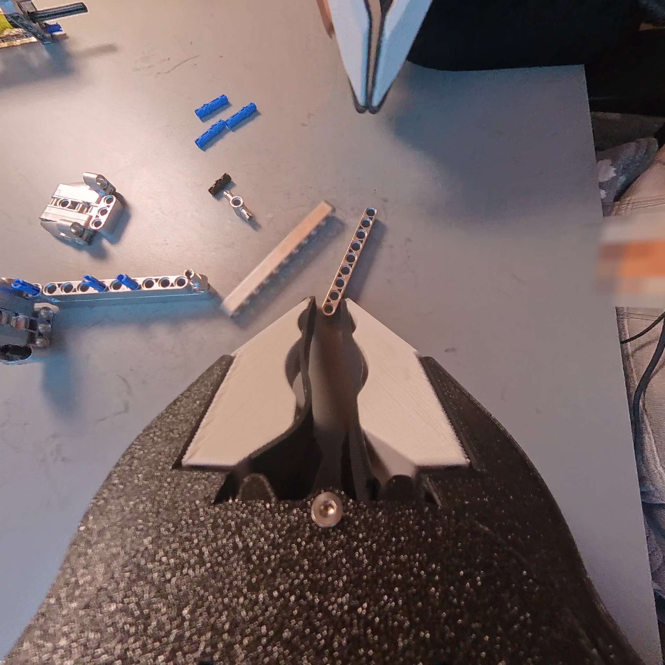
the spot at (243,492) z-depth ... 5.9 cm
range the spot at (243,492) to the spot at (271,77) ... 25.8 cm
the spot at (421,258) depth estimate ... 16.3 cm
